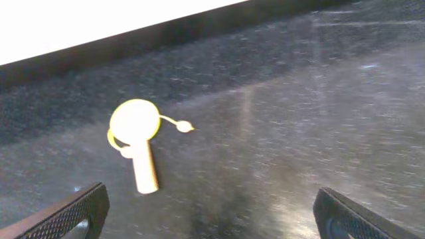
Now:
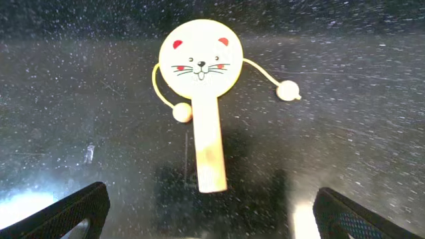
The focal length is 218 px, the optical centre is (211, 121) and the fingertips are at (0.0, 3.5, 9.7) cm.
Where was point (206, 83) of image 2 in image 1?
[138, 132]
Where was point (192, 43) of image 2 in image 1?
[128, 112]
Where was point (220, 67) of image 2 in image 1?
[145, 122]
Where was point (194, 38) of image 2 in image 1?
[129, 109]
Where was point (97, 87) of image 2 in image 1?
[80, 151]
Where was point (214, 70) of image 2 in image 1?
[141, 124]
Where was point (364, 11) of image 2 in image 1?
[220, 77]
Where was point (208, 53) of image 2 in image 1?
[137, 116]
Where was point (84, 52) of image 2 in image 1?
[71, 133]
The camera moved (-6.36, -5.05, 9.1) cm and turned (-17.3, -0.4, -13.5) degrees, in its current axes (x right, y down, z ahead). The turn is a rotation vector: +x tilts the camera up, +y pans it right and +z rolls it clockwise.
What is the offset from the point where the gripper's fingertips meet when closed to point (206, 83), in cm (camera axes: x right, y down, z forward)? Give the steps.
Match in image 1: (138, 132)
Lens distortion: small
With the camera's turn undone = (138, 132) rotated by (17.3, 0.4, 13.5) degrees = (144, 47)
Shift in x = 144 - 206 = -62 px
Pixels from centre = 144 - 211 = -67 px
Depth = (focal length * move right - pixels from centre * move ahead) / shift = (218 * (-6.36) - (-67) * 9.1) / (-62) = (-1386.48 - (-609.7)) / (-62) = -776.78 / (-62) = 12.5 cm
Right of the camera = (x - centre x) * depth / focal length = (206 - 211) * 12.5 / 218 = -0.3 cm
Down from the camera = (y - centre y) * depth / focal length = (83 - 121) * 12.5 / 218 = -2.2 cm
From the fingertips = (right, down, depth) - fingertips = (-0.3, -2.2, 12.5) - (0.0, 3.5, 9.7) = (-0.3, -5.7, 2.8) cm
Would the fingertips close on that exact spot? no
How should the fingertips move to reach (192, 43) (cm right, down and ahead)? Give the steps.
Match in image 1: (128, 112)
Lens distortion: small
With the camera's turn undone = (128, 112) rotated by (17.3, 0.4, 13.5) degrees = (136, 23)
Shift in x = 136 - 192 = -56 px
Pixels from centre = 136 - 211 = -75 px
Depth = (focal length * move right - pixels from centre * move ahead) / shift = (218 * (-6.36) - (-75) * 9.1) / (-56) = (-1386.48 - (-682.5)) / (-56) = -703.98 / (-56) = 12.6 cm
Right of the camera = (x - centre x) * depth / focal length = (192 - 211) * 12.6 / 218 = -1.1 cm
Down from the camera = (y - centre y) * depth / focal length = (43 - 121) * 12.6 / 218 = -4.5 cm
From the fingertips = (right, down, depth) - fingertips = (-1.1, -4.5, 12.6) - (0.0, 3.5, 9.7) = (-1.1, -8.0, 2.9) cm
Would the fingertips close on that exact spot? no
